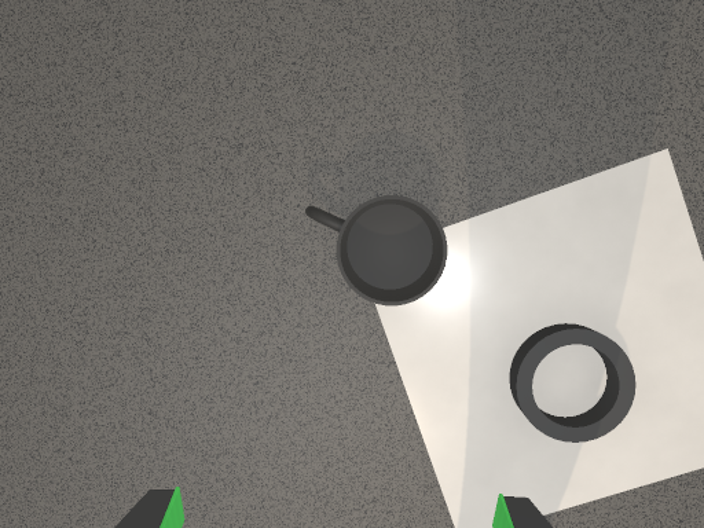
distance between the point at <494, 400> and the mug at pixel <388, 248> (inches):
7.0
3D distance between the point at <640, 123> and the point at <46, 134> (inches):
22.0
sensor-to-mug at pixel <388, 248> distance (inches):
17.7
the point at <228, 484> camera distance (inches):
19.0
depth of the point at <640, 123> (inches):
17.1
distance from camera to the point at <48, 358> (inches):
19.1
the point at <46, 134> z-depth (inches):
18.4
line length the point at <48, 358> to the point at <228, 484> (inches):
8.7
